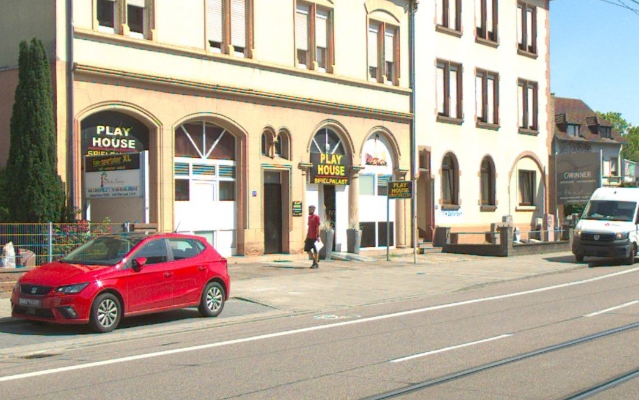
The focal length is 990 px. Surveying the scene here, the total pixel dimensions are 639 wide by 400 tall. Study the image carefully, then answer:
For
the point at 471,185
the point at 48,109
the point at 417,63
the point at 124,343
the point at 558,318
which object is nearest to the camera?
the point at 124,343

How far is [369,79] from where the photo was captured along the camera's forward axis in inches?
1358

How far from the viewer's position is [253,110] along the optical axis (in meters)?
29.6

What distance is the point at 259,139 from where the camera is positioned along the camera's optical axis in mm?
29837

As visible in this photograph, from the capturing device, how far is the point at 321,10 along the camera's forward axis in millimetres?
32432

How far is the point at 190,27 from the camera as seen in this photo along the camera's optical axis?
27.6 m

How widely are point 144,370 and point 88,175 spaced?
13026mm

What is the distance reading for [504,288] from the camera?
78.7ft

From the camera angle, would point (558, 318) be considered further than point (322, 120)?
No

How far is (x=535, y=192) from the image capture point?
45.2 meters

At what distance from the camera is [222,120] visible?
28476mm

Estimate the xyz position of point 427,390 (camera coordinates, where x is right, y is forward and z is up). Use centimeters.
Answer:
(102, 928, -171)

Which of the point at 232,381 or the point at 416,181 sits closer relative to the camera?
the point at 232,381

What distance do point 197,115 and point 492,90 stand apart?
717 inches

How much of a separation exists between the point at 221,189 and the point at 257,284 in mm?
6165

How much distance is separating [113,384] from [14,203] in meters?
13.6

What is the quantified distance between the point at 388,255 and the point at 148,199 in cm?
1147

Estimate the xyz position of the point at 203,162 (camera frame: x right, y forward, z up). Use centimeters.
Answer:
(-334, 2826, 101)

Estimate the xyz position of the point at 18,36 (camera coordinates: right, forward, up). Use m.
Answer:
(-7.53, 24.77, 3.89)

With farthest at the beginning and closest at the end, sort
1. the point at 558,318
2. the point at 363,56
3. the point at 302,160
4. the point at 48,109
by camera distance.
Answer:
the point at 363,56
the point at 302,160
the point at 48,109
the point at 558,318

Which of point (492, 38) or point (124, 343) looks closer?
point (124, 343)

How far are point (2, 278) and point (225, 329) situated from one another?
5167 mm

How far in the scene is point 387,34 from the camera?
117ft
